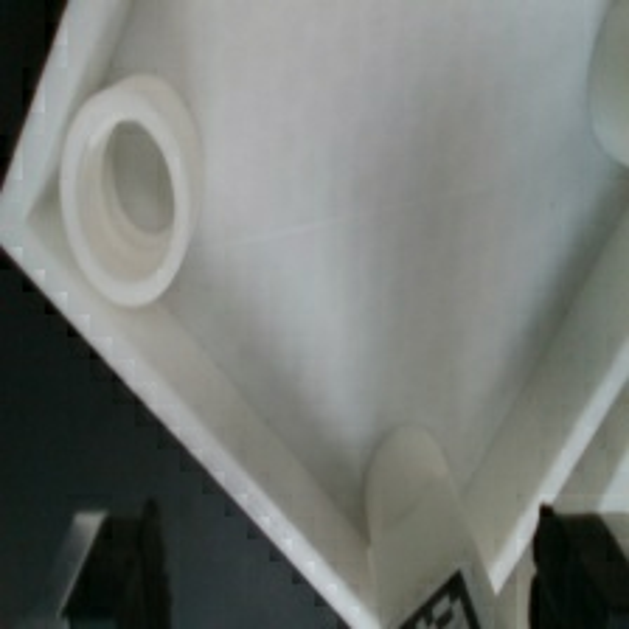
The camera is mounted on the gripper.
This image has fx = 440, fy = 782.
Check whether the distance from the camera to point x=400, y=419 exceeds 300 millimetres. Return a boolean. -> false
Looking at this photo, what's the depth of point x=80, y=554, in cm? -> 7.2 centimetres
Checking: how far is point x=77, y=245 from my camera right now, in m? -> 0.117 metres
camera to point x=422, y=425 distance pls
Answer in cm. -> 16.7 centimetres
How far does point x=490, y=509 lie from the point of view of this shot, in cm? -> 16.1 centimetres
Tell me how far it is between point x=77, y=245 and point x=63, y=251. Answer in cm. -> 0.6 centimetres
